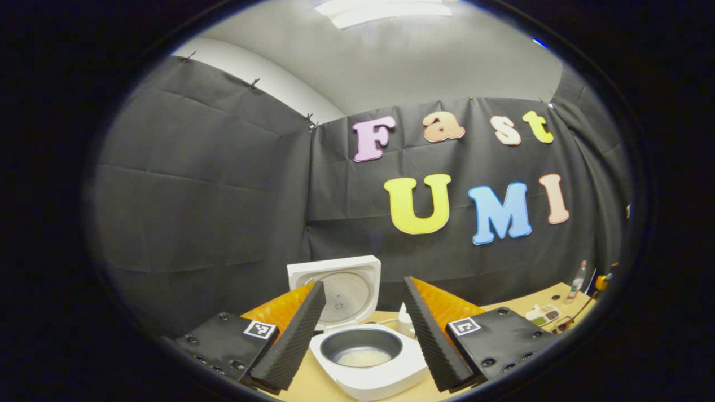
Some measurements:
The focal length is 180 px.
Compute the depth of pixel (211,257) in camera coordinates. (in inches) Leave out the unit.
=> 20.8
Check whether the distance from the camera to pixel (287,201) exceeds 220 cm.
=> no
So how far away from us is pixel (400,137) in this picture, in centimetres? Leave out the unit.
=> 100.9
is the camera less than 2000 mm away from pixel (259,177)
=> yes
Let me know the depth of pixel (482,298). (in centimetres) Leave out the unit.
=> 59.7
